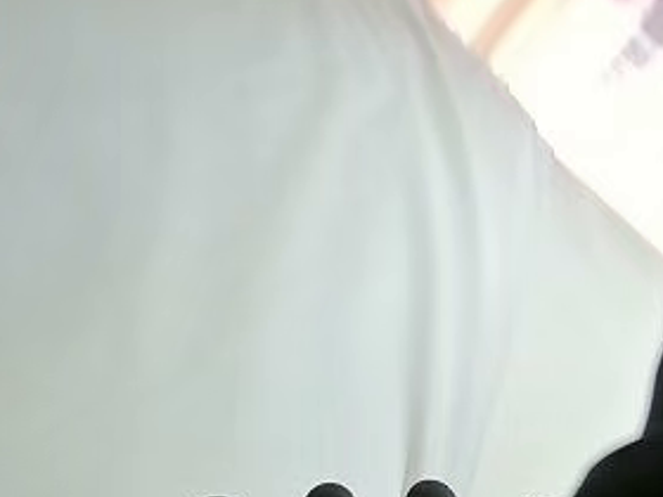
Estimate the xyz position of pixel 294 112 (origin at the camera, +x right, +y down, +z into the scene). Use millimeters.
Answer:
(-23, -87, 484)

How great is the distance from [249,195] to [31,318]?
15.0 cm

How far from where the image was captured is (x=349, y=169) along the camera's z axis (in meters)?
0.484

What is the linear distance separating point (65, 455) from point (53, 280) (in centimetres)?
7.6

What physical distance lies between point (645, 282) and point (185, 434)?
0.513m

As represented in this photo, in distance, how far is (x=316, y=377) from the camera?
13.12 inches

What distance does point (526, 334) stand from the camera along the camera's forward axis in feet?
1.573

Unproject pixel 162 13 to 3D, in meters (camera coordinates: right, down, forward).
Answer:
(-0.101, -0.140, 0.466)

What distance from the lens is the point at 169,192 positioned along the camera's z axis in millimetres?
368

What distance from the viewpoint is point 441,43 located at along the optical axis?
28.07 inches

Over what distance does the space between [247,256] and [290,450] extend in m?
0.109

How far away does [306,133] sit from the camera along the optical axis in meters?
0.478

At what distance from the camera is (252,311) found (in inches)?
13.43

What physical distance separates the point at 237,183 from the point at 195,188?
1.19 inches

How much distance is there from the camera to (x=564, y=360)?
485 mm

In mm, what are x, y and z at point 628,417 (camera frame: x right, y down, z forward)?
(202, 115, 481)

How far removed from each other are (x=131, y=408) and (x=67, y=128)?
152 millimetres

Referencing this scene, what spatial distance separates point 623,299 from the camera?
1.989 feet
